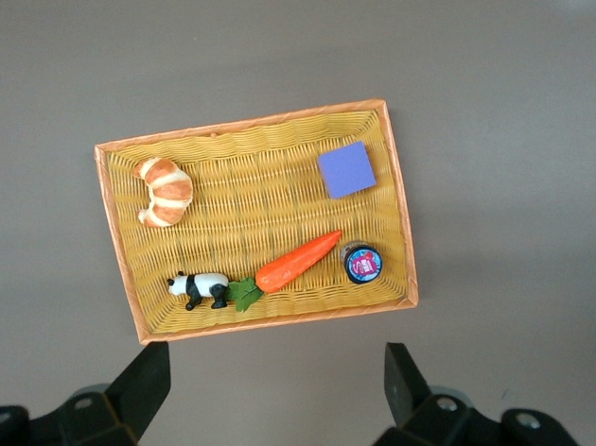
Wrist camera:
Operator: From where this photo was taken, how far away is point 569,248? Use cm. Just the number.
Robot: 54.8
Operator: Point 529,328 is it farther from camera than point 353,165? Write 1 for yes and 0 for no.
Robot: 1
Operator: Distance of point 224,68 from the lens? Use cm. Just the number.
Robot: 53.8
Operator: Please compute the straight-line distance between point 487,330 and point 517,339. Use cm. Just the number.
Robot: 5.0
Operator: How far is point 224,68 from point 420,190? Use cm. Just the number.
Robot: 34.1
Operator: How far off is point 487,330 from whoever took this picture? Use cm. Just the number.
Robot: 56.1
